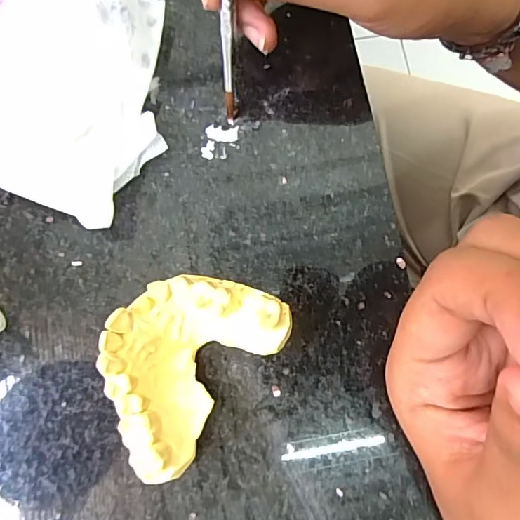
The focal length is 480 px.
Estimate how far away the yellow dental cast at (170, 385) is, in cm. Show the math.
Edge pixels: (279, 298), (138, 478)
True span ≈ 8.1 cm
Span in the image = sqrt((279 - 138)^2 + (478 - 298)^2) = 229 px
Depth = focal length * true span / span in the image = 480 * 8.1 / 229 = 17.0 cm
